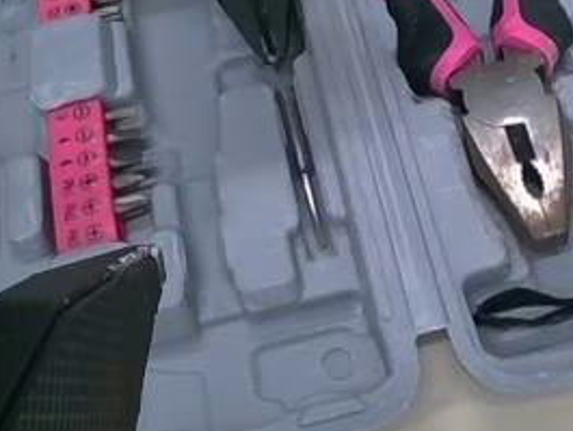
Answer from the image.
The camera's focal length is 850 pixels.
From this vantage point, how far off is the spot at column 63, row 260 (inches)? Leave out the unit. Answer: 8.8
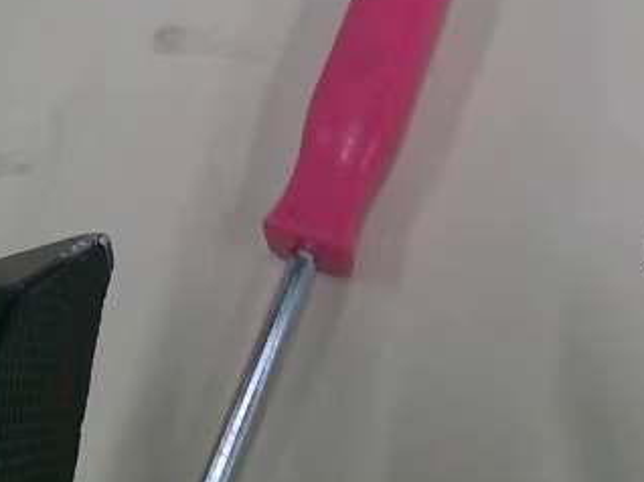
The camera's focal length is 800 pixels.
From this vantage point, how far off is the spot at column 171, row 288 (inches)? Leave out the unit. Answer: 6.7
